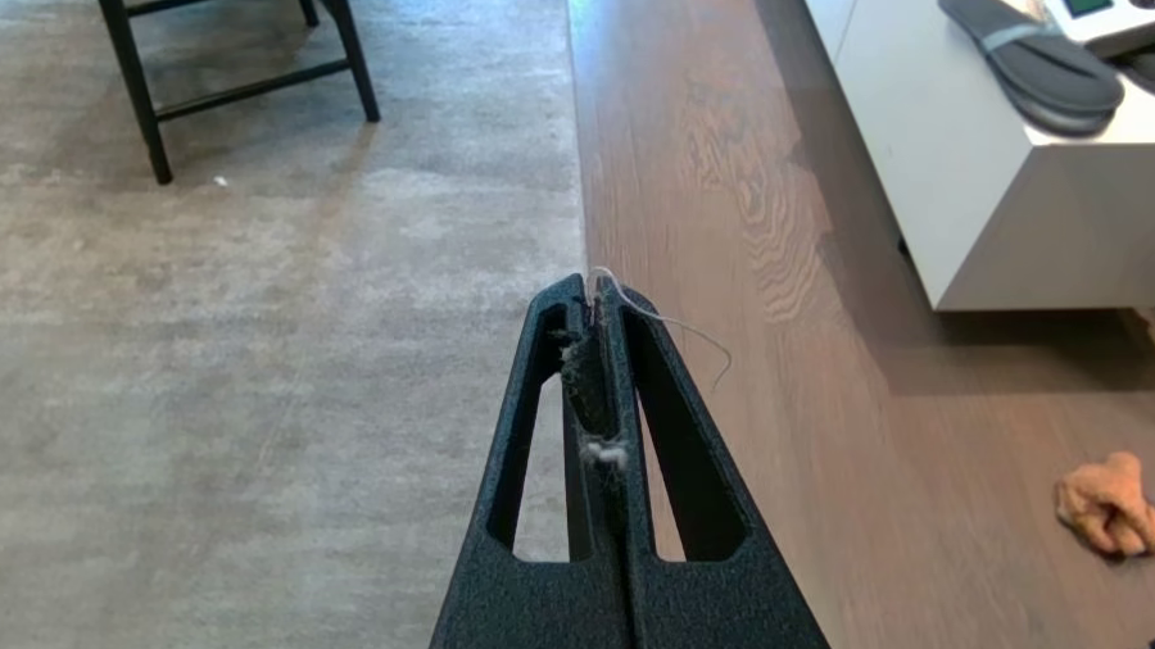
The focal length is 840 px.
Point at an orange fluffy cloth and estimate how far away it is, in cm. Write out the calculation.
Location: (1108, 512)
Opposite edges: (1088, 464), (1128, 556)
Apparent size = √((1128 - 1088)² + (556 - 464)²) = 100 px
Physical size ≈ 11.9 cm
Depth = focal length · physical size / apparent size = 840 · 11.9 / 100 = 100.0 cm
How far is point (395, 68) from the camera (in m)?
1.696
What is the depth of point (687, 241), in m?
1.408
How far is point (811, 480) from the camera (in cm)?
113.8
